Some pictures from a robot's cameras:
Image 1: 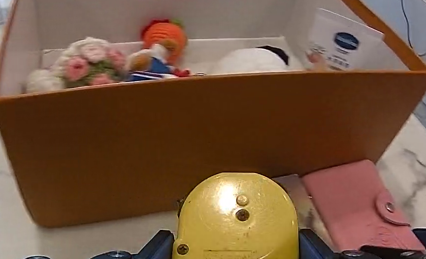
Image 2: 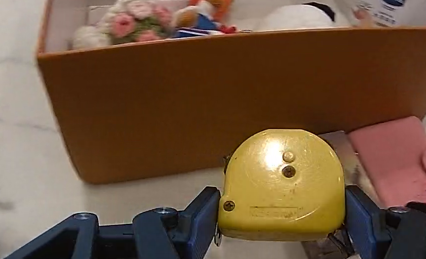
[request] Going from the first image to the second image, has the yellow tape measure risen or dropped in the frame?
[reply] Risen.
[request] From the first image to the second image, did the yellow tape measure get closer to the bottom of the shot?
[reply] No.
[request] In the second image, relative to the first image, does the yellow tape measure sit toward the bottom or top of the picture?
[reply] Top.
